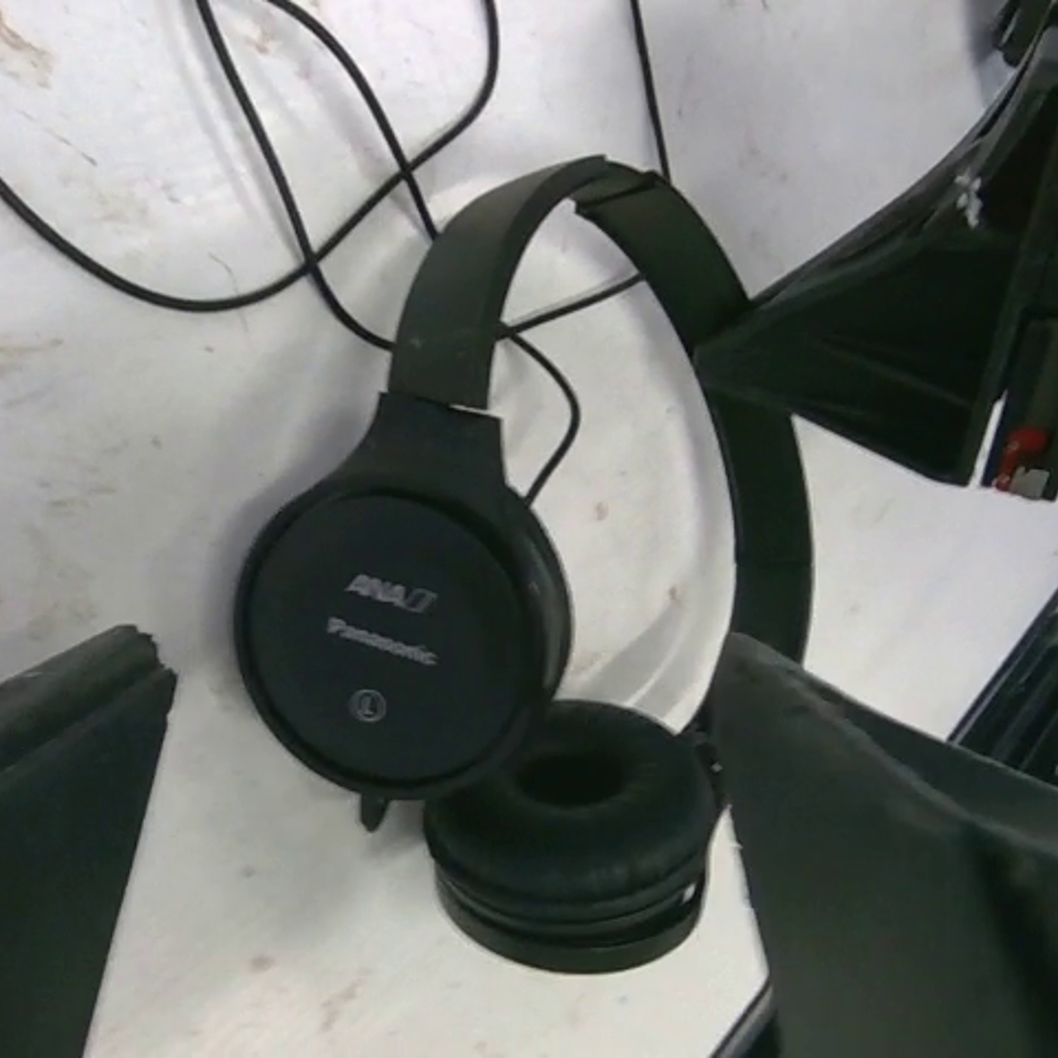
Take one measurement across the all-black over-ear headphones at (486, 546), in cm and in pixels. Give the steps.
Real size ≈ 16.6 cm
Opposite edges: (468, 933), (504, 187)
Size in the image = sqrt((504 - 468)^2 + (933 - 187)^2) = 747 px
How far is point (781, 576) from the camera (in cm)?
29.6
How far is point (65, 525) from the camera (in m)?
0.193
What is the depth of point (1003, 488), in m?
0.226
